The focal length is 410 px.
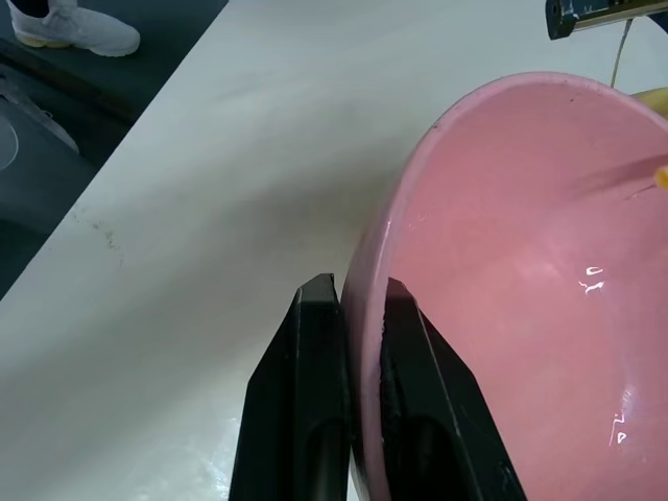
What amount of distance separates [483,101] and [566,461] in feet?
0.404

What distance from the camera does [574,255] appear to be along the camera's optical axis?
149 mm

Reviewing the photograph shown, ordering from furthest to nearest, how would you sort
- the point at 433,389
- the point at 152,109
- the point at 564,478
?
the point at 152,109, the point at 564,478, the point at 433,389

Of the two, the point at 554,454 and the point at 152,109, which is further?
the point at 152,109

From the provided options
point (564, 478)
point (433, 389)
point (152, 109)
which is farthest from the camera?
point (152, 109)

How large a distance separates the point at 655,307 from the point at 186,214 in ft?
0.765

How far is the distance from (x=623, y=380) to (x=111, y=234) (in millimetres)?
257

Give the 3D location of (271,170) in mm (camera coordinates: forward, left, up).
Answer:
(273, 38, 53)

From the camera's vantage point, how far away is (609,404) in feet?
0.488

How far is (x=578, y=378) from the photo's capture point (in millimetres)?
148

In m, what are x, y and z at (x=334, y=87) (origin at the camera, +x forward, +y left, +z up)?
(0.306, -0.004, 0.121)

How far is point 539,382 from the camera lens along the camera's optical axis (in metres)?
0.143

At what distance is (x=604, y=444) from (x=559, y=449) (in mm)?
20

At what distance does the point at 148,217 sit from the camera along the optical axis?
0.801 ft

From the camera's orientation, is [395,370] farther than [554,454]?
No

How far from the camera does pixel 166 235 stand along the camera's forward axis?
0.244 metres

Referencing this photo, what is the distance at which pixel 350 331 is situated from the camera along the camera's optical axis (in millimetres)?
71

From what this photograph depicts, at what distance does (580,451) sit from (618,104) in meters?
0.113

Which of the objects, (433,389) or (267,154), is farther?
(267,154)

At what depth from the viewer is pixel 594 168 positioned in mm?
135

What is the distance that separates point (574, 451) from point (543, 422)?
0.015 m

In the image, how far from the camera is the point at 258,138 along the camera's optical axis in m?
0.278

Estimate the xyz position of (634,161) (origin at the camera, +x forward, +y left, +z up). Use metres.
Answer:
(0.130, -0.097, 0.028)
